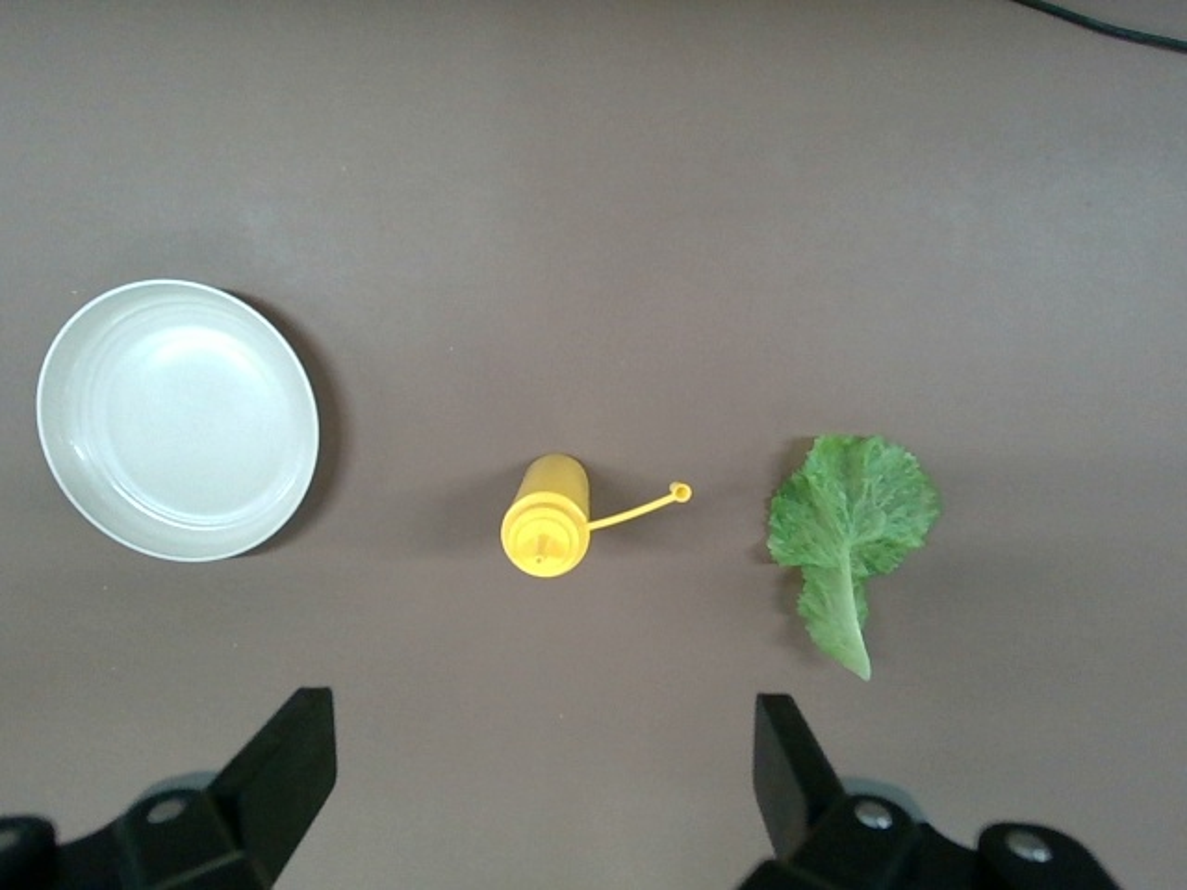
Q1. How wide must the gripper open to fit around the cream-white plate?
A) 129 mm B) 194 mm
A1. B

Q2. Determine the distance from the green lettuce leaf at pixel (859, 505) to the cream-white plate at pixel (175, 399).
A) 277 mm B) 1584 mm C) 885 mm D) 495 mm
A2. D

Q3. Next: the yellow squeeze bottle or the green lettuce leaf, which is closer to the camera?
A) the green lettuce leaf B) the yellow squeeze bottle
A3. B

